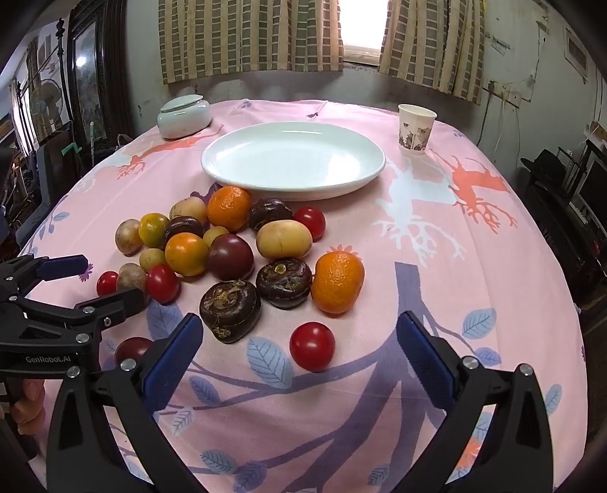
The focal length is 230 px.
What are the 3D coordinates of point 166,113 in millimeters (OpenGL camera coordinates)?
(-307, 307, -404)

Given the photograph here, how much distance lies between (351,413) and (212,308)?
0.12 meters

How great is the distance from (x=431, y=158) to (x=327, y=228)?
283mm

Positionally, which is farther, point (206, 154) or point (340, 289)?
point (206, 154)

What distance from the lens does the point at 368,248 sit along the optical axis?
0.718ft

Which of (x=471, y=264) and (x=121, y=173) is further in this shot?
(x=121, y=173)

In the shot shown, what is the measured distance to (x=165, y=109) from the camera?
1.312 ft

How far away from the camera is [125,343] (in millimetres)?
119

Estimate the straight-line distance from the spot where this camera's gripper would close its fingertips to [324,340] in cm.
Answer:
2.7

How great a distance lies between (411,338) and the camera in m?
0.09

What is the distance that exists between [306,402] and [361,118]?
0.55 metres

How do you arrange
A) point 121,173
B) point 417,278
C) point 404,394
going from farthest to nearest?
point 121,173 → point 417,278 → point 404,394

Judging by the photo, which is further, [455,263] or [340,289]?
[455,263]

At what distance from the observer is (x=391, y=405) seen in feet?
0.40

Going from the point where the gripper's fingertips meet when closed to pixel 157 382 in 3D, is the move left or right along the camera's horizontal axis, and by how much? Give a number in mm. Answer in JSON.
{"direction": "left", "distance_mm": 50}

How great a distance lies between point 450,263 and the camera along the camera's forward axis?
0.20m

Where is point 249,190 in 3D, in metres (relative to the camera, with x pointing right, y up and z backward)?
(-0.050, 0.057, -0.223)

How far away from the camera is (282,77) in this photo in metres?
0.88

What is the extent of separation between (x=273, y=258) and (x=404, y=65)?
0.97m

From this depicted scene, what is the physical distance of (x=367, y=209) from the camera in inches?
10.24

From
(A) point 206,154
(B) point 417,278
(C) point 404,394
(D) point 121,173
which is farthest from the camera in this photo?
(D) point 121,173

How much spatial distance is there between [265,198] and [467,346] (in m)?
0.23

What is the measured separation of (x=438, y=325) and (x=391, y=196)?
0.572 feet

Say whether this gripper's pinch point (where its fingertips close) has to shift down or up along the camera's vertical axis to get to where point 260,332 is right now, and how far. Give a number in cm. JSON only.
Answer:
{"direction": "down", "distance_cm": 2.6}

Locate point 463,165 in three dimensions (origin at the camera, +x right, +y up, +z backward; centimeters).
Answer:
(30.7, 15.5, -34.0)

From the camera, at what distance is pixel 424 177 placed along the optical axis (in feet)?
1.02

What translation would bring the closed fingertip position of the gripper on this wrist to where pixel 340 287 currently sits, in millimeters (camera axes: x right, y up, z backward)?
(25, 11, -21)
